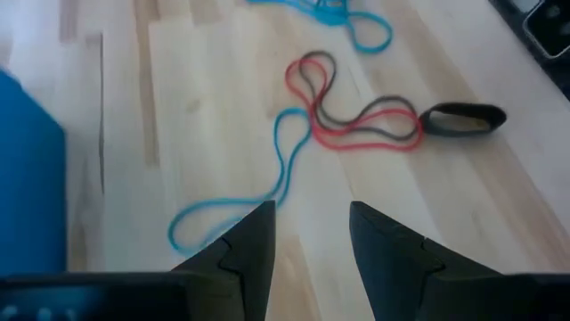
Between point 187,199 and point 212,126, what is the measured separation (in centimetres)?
6.1

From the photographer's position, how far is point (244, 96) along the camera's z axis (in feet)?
0.790

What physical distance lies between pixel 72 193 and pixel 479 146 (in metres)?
0.306

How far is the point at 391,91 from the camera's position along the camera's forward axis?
0.776 ft

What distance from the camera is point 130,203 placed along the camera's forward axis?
0.683 ft

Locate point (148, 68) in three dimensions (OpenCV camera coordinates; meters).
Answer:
(-0.125, -0.085, 0.258)

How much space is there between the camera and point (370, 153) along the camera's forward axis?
21.5cm

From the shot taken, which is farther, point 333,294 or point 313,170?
point 313,170

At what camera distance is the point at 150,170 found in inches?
8.58

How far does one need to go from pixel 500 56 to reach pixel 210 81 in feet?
0.825

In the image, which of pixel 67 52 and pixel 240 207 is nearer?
pixel 240 207

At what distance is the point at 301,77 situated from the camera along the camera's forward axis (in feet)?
0.808

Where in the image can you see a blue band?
[237,201]

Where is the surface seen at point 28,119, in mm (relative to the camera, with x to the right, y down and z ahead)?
(-176, -30, 194)

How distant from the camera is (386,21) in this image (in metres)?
0.267

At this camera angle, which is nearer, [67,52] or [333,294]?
[333,294]

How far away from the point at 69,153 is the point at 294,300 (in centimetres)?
20.6

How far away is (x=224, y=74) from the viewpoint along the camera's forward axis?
0.251 m
